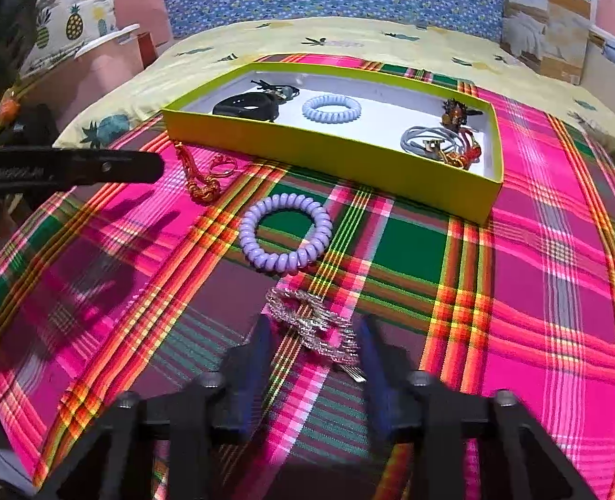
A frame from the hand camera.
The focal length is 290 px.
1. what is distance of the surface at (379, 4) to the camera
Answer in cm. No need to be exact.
Roughly 100 cm from the viewpoint.
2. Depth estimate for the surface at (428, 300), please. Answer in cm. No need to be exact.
That's 13 cm.
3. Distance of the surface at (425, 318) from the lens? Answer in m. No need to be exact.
I'd estimate 0.13 m.
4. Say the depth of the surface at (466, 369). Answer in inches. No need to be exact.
Close to 4 in.
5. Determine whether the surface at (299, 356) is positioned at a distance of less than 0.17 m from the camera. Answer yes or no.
Yes
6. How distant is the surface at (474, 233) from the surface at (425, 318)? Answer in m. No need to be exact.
I get 0.07 m.
